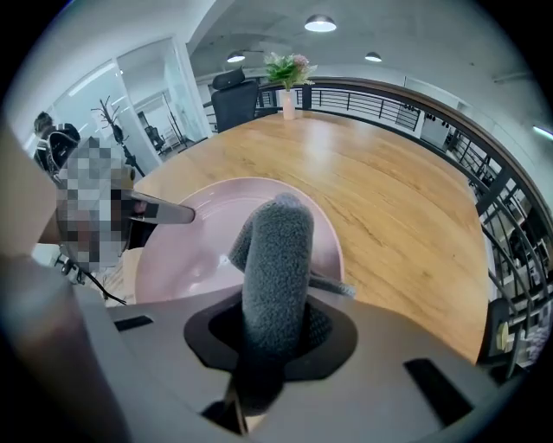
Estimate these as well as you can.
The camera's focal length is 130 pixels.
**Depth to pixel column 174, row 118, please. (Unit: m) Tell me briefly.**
It's roughly 2.61m from the lens.

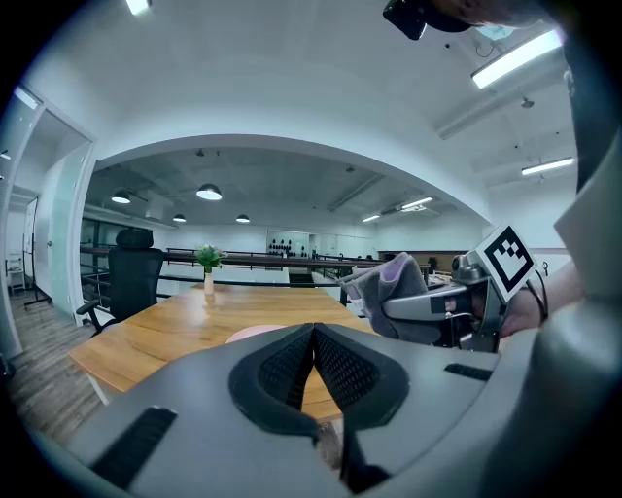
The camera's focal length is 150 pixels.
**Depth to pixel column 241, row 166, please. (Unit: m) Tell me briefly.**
It's roughly 3.39m from the lens.

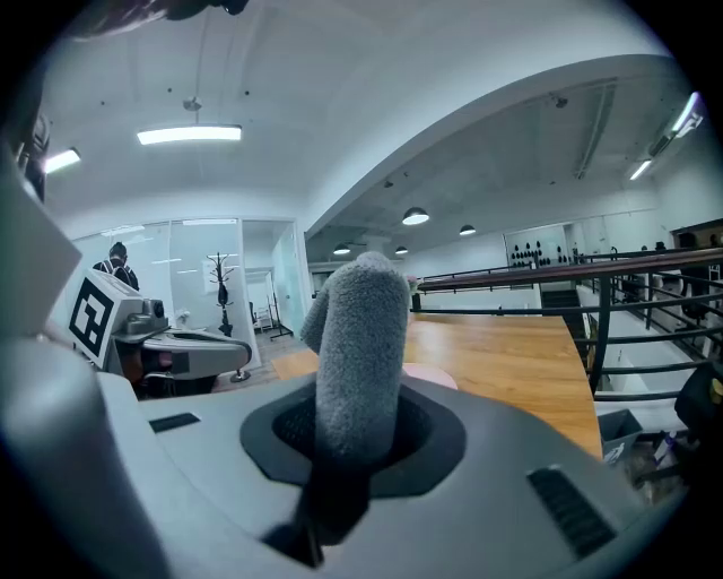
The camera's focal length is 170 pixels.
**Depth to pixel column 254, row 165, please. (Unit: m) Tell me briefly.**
It's roughly 2.45m from the lens.

